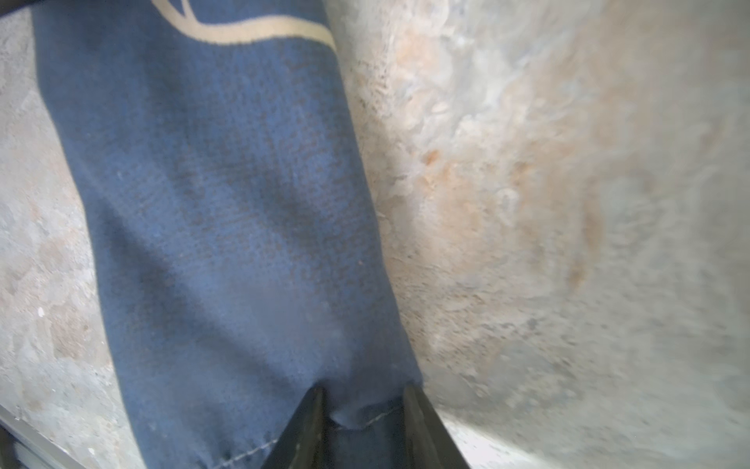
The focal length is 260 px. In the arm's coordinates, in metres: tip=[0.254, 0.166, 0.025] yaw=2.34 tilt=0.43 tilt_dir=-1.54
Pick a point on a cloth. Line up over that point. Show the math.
Cloth: pixel (193, 96)
Where the gripper would land: (368, 393)
Error right in the image ≈ -0.049 m
Error up in the image ≈ 0.093 m
Image right, in the arm's axes = (cos(yaw), sin(yaw)) = (cos(2.34), sin(2.34)) = (-0.696, 0.718)
Image up, in the arm's axes = (-sin(yaw), cos(yaw)) = (-0.718, -0.696)
Move = error right * image right + error up * image up = -0.049 * (-0.696, 0.718) + 0.093 * (-0.718, -0.696) = (-0.033, -0.100) m
New position = tip + move = (0.254, 0.166) + (-0.033, -0.100) = (0.221, 0.066) m
Distance to move = sqrt((-0.033)^2 + (-0.100)^2) = 0.105 m
Lined up to begin with (within 0.02 m)? 0.105 >= 0.02, so no
